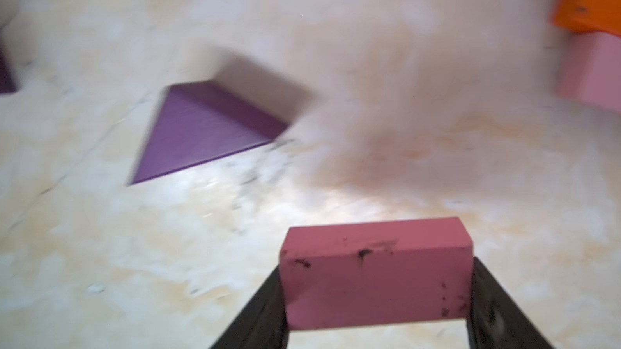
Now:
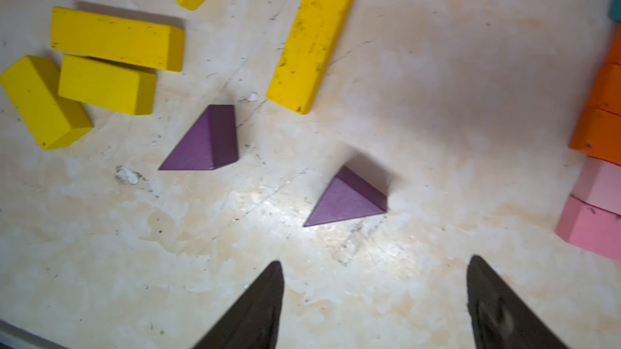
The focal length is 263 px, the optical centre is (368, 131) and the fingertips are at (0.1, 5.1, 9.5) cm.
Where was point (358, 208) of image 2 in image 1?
[223, 139]
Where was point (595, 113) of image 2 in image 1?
out of view
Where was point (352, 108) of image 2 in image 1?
out of view
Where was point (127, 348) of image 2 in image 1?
out of view
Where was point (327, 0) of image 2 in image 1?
out of view
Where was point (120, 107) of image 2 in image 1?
out of view
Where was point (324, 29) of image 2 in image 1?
out of view
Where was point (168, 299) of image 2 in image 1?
out of view
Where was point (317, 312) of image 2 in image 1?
[213, 303]
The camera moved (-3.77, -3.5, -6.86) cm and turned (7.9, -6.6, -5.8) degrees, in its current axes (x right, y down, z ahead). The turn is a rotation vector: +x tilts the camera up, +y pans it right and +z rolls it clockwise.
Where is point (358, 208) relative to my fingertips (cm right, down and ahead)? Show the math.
Match in image 1: (223, 139)
Lens distortion: small
Without the rotation = (223, 139) rotated by (-7.9, 6.6, 5.8) degrees = (257, 162)
Shift in x = 257 - 358 = -101 px
Pixels from centre = 257 - 368 = -111 px
Depth = (focal length * move right - pixels from centre * move ahead) / shift = (263 * (-3.77) - (-111) * (-6.86)) / (-101) = (-991.51 - 761.46) / (-101) = -1752.97 / (-101) = 17.4 cm
Right of the camera: about -0.6 cm
Down from the camera: about 4.7 cm
Offset = (right, down, depth) - fingertips = (-0.6, 4.7, 17.4) - (0.1, 5.1, 9.5) = (-0.7, -0.4, 7.9) cm
Is that point where the fingertips would close? no
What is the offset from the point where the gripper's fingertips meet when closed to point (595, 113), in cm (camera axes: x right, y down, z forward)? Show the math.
Match in image 1: out of view, so can't triangulate
Depth by eye: about 17.9 cm
Right of the camera = (x - centre x) * depth / focal length = (595 - 368) * 17.9 / 263 = 15.4 cm
Down from the camera = (y - centre y) * depth / focal length = (113 - 131) * 17.9 / 263 = -1.2 cm
Offset = (right, down, depth) - fingertips = (15.4, -1.2, 17.9) - (0.1, 5.1, 9.5) = (15.3, -6.3, 8.4) cm
Is that point where the fingertips would close? no
